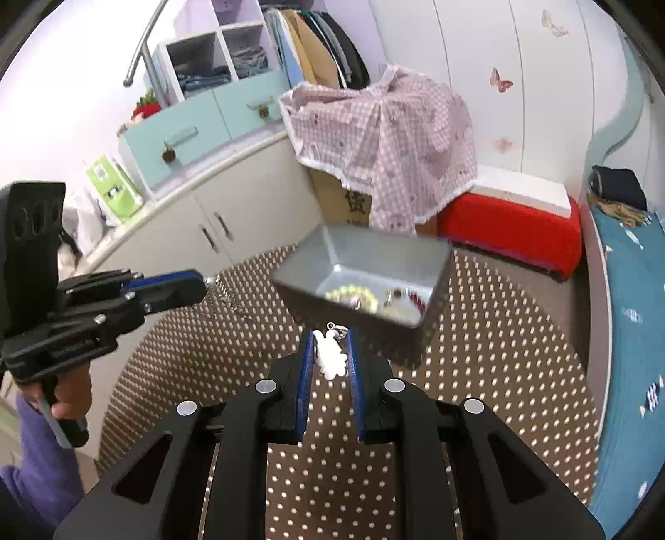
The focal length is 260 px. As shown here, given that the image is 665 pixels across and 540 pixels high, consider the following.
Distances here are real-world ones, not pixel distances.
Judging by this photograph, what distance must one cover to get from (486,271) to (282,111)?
98.0cm

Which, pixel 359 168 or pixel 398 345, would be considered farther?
pixel 359 168

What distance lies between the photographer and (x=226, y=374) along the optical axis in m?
0.245

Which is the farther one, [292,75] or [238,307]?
[292,75]

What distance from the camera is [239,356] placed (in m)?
0.259

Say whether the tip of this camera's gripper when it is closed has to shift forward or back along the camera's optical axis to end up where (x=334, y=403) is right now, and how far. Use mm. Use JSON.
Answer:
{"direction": "forward", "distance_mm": 70}

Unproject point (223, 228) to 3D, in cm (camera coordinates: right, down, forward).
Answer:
(-37.7, -17.4, 86.6)

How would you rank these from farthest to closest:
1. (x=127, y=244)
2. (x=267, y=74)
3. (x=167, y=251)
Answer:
(x=267, y=74), (x=167, y=251), (x=127, y=244)

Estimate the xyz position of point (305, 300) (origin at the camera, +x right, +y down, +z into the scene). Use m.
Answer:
(-0.019, 0.020, 0.219)

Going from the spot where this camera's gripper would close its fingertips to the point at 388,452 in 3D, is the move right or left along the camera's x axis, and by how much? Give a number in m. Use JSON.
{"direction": "right", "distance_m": 0.044}

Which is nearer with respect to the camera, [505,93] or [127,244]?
[127,244]

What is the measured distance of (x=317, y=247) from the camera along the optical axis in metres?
0.282

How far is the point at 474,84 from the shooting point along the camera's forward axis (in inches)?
33.81

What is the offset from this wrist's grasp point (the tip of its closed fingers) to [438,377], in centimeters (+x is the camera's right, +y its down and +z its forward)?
(9.1, 4.7, 6.0)

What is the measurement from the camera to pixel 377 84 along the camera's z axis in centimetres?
104.3

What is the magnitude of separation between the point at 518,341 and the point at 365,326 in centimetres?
14.8

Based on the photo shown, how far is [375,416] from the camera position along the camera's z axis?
69 mm

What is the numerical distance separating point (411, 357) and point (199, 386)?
8.70 inches

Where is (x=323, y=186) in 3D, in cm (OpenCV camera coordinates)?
(-2.0, -39.2, 107.3)

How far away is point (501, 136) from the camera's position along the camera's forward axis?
0.957 m

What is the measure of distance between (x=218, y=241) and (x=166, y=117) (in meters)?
0.515

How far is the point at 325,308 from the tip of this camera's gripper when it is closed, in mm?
78

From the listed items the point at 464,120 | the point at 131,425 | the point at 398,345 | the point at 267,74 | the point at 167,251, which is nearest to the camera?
the point at 398,345

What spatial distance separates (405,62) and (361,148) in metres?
0.840

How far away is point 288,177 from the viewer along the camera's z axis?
100.5cm

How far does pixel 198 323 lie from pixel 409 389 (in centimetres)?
31.6

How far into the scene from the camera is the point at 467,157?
98.1 cm
